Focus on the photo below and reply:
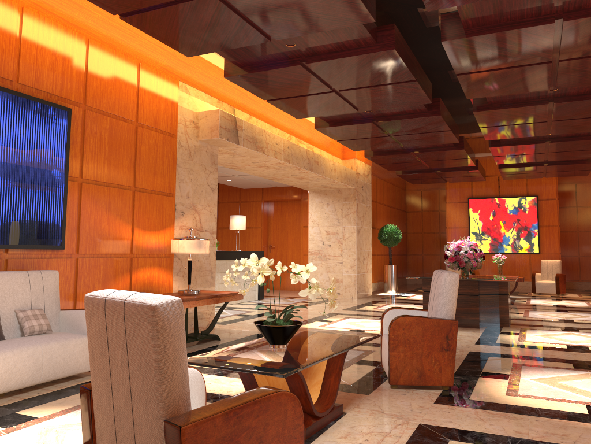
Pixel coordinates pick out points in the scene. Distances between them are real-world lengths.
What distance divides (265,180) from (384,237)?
3.93 meters

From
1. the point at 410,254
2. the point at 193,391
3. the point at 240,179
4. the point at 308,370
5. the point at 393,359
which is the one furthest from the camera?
the point at 410,254

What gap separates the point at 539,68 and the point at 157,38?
4.34 meters

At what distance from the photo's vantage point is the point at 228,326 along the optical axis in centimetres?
770

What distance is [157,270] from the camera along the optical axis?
255 inches

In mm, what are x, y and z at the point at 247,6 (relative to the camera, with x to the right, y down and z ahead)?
(-421, -1727, 4526)

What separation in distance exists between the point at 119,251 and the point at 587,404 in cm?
480

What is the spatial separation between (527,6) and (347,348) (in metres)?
3.54

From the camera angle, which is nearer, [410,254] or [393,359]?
[393,359]

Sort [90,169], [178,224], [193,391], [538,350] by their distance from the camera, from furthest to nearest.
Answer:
[178,224] → [538,350] → [90,169] → [193,391]

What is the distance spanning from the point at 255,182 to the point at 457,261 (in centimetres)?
650

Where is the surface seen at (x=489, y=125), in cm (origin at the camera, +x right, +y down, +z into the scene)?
(327, -129, 864)

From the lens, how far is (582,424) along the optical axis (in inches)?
133

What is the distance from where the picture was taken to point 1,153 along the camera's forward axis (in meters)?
4.58

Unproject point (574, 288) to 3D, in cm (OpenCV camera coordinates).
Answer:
(909, 284, 1666)

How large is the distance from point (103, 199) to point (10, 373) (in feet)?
7.52

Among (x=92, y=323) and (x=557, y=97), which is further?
(x=557, y=97)

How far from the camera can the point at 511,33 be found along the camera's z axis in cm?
506

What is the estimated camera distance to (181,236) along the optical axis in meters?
7.02

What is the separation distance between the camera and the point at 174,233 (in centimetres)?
689

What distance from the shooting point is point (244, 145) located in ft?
26.1

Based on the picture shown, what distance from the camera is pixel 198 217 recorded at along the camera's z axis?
7.40m
